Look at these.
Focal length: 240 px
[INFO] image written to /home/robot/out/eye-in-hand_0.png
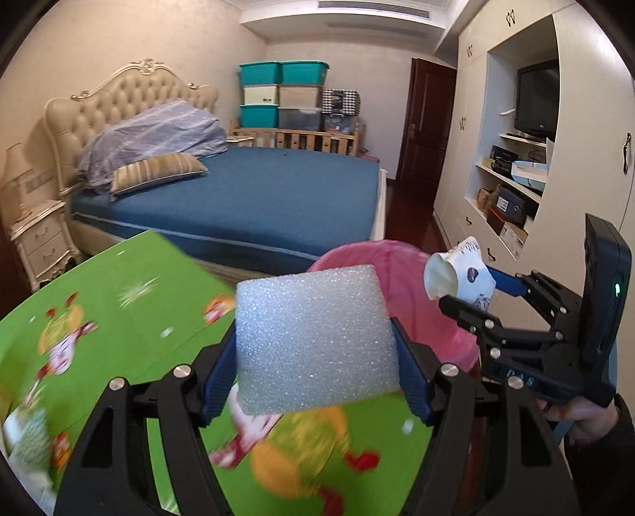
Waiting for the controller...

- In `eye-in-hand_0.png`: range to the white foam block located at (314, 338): 109 mm.
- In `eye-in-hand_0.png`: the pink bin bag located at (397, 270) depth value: 392 mm.
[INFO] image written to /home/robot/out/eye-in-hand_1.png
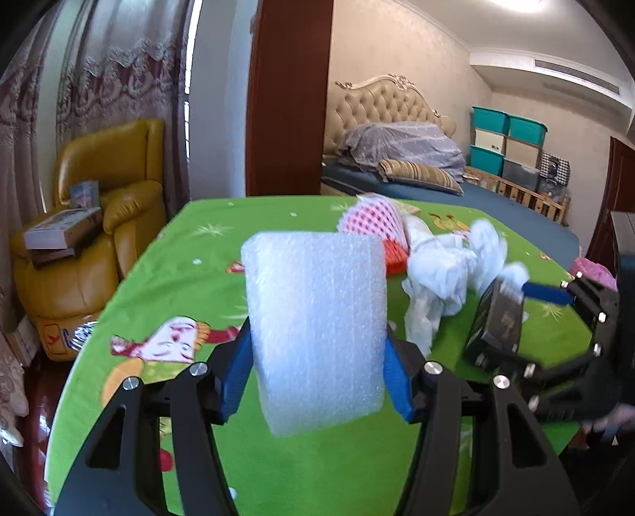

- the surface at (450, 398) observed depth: 56 mm.
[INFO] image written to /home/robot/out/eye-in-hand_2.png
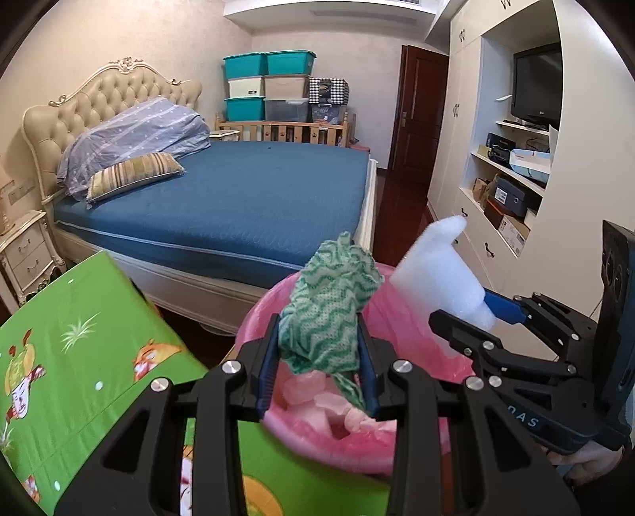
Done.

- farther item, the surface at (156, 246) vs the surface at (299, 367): The surface at (156, 246).
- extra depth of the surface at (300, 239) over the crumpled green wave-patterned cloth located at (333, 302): 531 mm.
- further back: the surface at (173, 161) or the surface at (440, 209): The surface at (440, 209).
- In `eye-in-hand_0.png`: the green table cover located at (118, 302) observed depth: 249 mm.
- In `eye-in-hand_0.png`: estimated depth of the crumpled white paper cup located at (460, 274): 170 mm.
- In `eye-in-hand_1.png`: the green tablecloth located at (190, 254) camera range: 309 mm.
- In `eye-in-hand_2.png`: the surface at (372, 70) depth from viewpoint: 2713 mm.
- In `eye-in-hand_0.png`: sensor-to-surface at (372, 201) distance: 1065 mm.
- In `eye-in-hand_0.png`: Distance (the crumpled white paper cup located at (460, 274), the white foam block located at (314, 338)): 132 mm.
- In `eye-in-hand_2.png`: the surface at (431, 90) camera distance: 2533 mm.
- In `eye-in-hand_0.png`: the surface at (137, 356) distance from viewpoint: 193 mm.
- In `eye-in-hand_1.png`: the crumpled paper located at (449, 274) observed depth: 195 mm.
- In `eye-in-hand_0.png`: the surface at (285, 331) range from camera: 110 mm.
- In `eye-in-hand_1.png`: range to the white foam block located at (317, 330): 93 mm.
